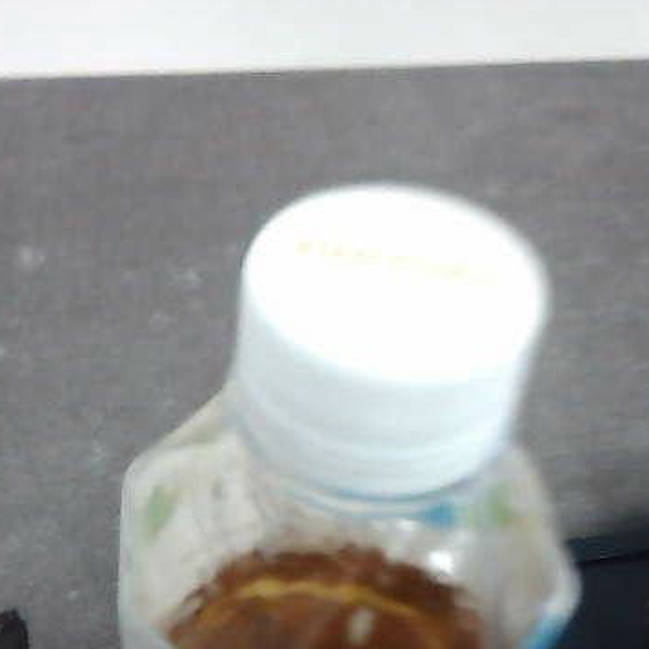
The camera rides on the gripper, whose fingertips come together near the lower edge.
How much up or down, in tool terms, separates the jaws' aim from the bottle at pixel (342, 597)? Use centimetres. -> up 0.5
